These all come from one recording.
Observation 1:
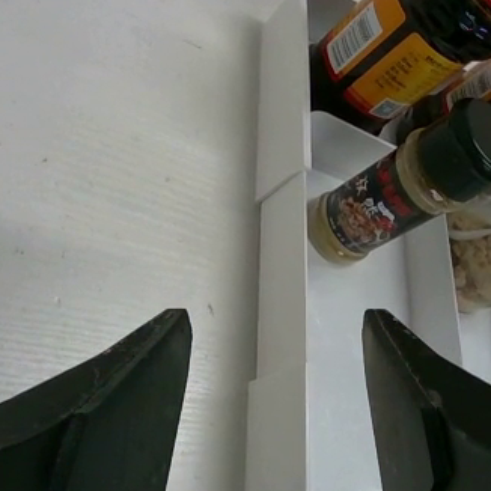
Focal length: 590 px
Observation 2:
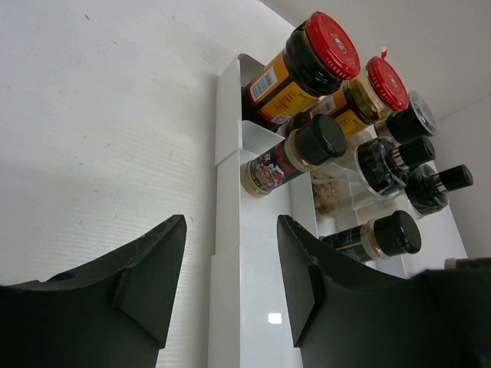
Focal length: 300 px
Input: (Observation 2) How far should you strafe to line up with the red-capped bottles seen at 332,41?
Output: 8.3 cm right
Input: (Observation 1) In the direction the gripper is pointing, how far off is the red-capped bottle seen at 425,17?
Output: approximately 16.1 cm
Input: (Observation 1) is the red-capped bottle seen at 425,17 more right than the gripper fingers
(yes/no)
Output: yes
